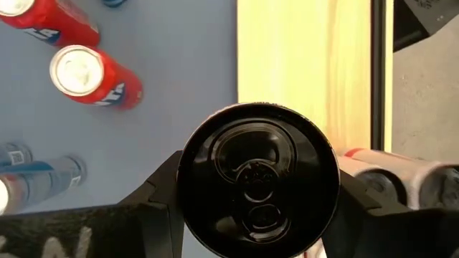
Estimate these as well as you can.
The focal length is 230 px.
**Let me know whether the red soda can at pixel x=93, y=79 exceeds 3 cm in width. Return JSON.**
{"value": true}

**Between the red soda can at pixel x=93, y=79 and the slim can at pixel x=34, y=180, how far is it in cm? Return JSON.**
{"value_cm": 14.3}

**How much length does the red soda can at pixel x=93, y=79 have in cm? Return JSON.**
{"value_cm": 12.5}

